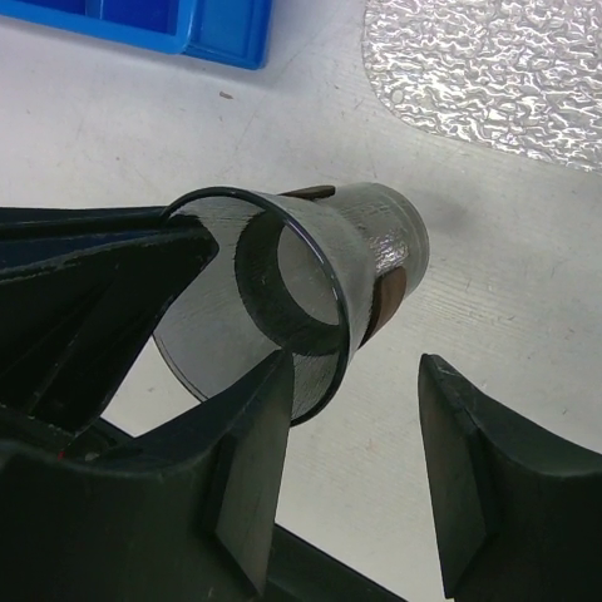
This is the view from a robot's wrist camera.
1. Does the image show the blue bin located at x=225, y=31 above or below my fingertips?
Above
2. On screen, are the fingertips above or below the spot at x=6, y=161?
Below
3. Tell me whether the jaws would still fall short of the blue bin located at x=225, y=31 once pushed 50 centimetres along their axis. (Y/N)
N
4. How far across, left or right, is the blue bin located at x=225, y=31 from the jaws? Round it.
Left: 8 centimetres
